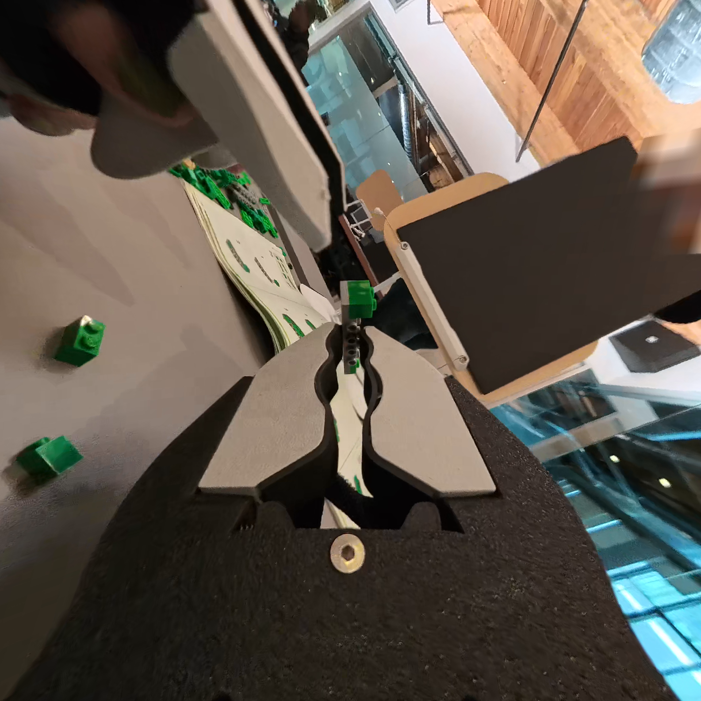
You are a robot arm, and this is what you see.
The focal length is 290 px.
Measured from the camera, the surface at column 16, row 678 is 6.8 cm away.
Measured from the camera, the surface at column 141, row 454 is 11.8 cm away.
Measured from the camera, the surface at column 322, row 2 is 462.0 cm away.
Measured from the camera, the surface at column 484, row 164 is 376.4 cm away.
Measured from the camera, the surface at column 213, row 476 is 6.5 cm away.
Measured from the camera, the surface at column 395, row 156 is 417.1 cm away.
